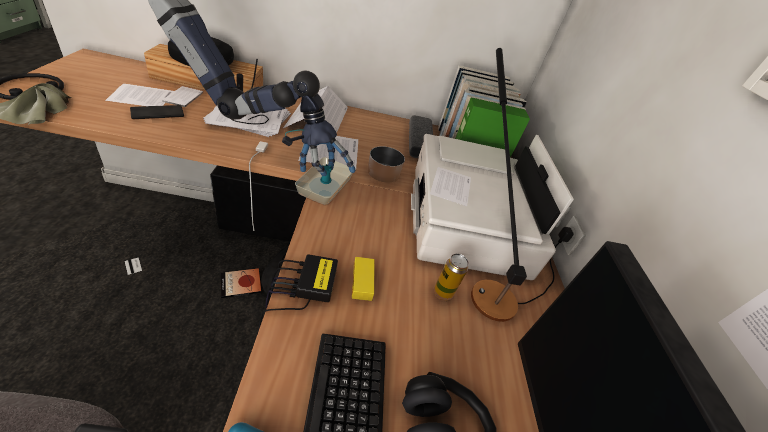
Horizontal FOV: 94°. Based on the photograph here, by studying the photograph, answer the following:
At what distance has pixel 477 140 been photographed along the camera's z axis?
1.277m

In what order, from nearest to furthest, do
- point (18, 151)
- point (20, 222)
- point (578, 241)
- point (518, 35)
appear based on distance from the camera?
point (578, 241) < point (518, 35) < point (20, 222) < point (18, 151)

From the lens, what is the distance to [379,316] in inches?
33.29

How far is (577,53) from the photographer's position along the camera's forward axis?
1.215 metres

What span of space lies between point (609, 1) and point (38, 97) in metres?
1.798

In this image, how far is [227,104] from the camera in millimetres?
1049

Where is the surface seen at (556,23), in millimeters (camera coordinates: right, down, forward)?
(655, -731, 1367)

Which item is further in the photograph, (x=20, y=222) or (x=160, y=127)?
(x=20, y=222)

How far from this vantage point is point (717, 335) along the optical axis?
610 mm

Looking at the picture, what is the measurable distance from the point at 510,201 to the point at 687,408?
61.5 centimetres

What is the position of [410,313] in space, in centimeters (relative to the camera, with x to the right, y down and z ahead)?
(6.4, 23.5, 86.9)

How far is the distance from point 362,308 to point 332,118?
2.864 feet

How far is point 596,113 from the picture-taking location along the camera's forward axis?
1.051 m

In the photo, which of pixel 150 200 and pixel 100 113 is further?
pixel 150 200

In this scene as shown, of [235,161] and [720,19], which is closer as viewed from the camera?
[720,19]

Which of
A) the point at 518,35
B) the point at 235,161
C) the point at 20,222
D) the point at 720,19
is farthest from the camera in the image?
the point at 20,222

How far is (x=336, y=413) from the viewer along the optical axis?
647 millimetres

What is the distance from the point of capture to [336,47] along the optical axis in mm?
1468

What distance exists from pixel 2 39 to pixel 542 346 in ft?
14.302

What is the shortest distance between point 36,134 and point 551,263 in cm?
286.3

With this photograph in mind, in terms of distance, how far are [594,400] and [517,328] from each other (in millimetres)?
381

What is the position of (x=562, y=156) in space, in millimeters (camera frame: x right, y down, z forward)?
(588, -196, 1187)

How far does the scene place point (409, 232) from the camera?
1083 mm
